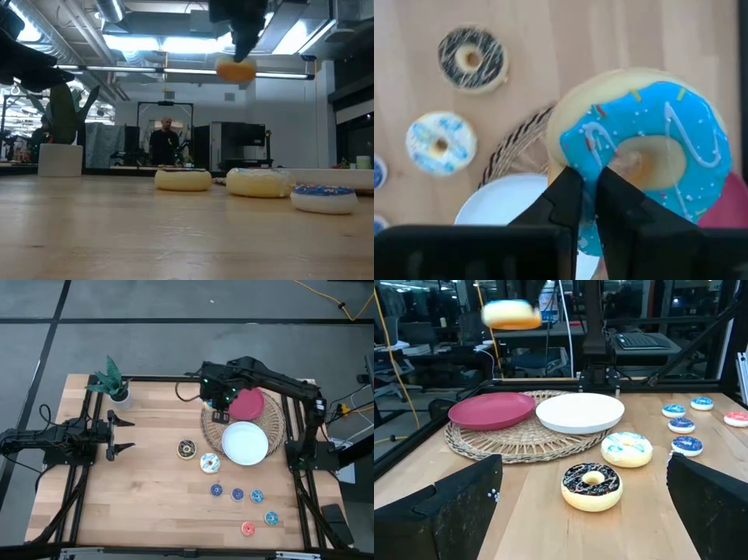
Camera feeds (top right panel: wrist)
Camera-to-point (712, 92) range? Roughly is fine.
34cm
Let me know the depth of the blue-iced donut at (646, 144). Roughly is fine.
10cm
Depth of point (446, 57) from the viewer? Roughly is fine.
29cm
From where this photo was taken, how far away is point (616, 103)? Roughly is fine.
9cm
